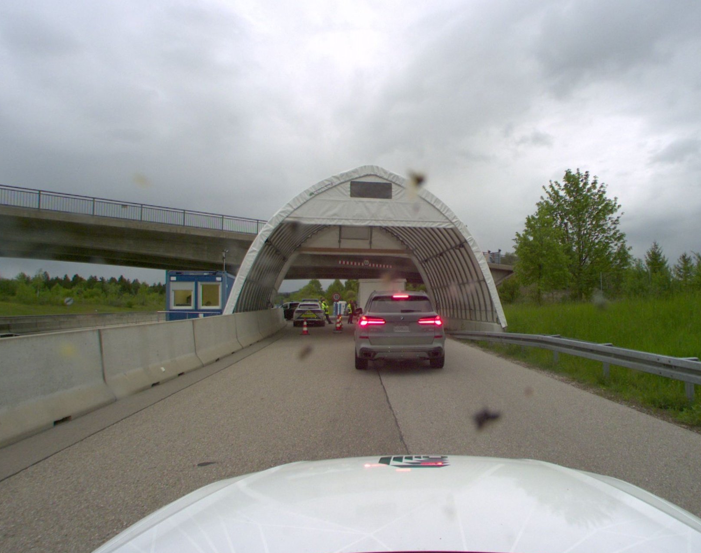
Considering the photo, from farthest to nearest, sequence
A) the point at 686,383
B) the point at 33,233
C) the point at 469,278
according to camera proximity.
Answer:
the point at 33,233 → the point at 469,278 → the point at 686,383

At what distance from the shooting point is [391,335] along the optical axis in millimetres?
8540

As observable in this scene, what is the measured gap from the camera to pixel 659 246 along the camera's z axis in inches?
2035

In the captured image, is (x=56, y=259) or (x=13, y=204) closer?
(x=13, y=204)

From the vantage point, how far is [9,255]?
36485 millimetres

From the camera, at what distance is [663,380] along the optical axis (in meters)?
6.63

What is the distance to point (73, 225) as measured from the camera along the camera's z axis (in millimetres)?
28569

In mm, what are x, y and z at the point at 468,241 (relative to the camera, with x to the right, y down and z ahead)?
(4780, -1381, 16457)

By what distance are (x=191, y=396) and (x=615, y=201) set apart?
31.7 meters

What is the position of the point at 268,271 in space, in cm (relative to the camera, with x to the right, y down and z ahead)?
(-394, -23, 2213)

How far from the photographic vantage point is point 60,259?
1493 inches

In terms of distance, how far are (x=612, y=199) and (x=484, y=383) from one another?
2848cm

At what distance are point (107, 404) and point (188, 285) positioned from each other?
43.3 feet

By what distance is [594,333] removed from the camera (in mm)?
10915

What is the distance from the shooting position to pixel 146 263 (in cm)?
3676

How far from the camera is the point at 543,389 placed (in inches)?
260

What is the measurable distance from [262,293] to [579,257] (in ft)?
72.1

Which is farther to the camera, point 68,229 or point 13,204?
point 68,229

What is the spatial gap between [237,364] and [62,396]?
462cm

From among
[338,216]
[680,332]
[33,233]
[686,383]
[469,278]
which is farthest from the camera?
[33,233]

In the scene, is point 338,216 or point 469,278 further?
point 469,278

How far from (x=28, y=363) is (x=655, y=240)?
65.0 meters

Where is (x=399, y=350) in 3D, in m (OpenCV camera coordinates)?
(1.05, 1.49, 8.45)
